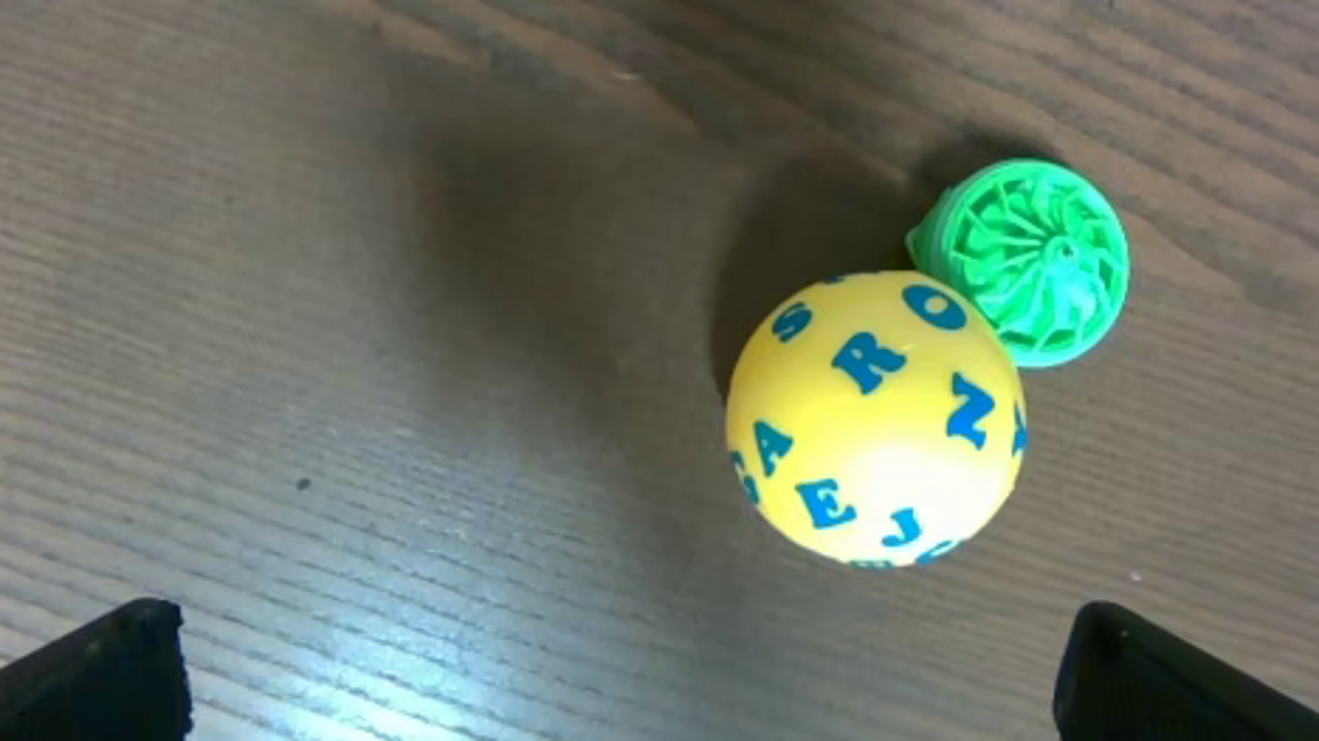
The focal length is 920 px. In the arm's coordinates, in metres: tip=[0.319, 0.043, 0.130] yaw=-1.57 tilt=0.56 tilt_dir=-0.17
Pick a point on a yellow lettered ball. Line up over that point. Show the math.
Yellow lettered ball: at (875, 387)
Going straight down, the gripper lands at: (548, 513)
Error right in the picture ~ 0.061 m
Error up in the picture ~ 0.031 m
Picture right, in the arm's axes = (cos(yaw), sin(yaw)) = (cos(-1.57), sin(-1.57)) = (0.001, -1.000)
Picture up, in the arm's axes = (-sin(yaw), cos(yaw)) = (1.000, 0.001)
Move = error right * picture right + error up * picture up = 0.061 * (0.001, -1.000) + 0.031 * (1.000, 0.001) = (0.031, -0.061) m
New position = tip + move = (0.319, 0.043) + (0.031, -0.061) = (0.350, -0.018) m
Length of the move = sqrt(0.031**2 + (-0.061)**2) = 0.068 m
Already lined up (within 0.02 m)? 0.068 >= 0.02, so no
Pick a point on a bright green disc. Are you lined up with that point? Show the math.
Bright green disc: at (1018, 240)
Going straight down, the gripper lands at: (548, 513)
Error right in the picture ~ 0.110 m
Error up in the picture ~ 0.067 m
Picture right, in the arm's axes = (cos(yaw), sin(yaw)) = (cos(-1.57), sin(-1.57)) = (0.001, -1.000)
Picture up, in the arm's axes = (-sin(yaw), cos(yaw)) = (1.000, 0.001)
Move = error right * picture right + error up * picture up = 0.110 * (0.001, -1.000) + 0.067 * (1.000, 0.001) = (0.067, -0.110) m
New position = tip + move = (0.319, 0.043) + (0.067, -0.110) = (0.386, -0.067) m
Length of the move = sqrt(0.067**2 + (-0.110)**2) = 0.129 m
Lined up (within 0.02 m)? 0.129 >= 0.02, so no
